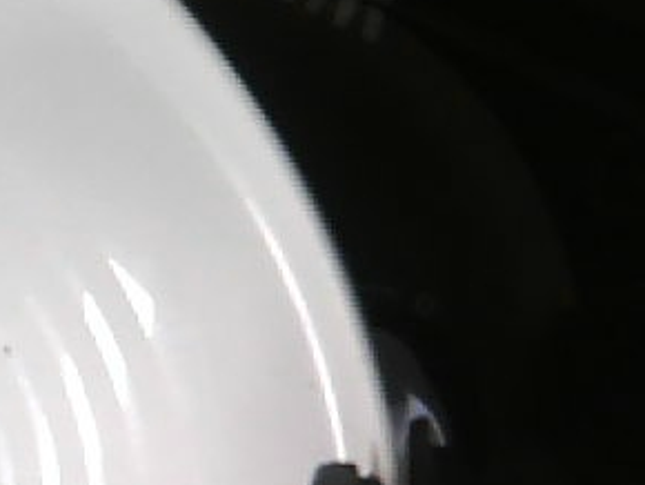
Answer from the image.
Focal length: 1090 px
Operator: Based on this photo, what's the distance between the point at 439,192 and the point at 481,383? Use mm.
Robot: approx 31 millimeters
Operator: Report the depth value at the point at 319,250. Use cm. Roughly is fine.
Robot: That's 13 centimeters.
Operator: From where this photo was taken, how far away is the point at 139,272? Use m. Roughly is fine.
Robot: It's about 0.13 meters away.
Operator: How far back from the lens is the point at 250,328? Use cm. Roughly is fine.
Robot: Maybe 13 centimeters.
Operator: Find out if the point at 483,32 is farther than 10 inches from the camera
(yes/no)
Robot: No.
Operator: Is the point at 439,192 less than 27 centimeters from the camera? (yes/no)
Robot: Yes.
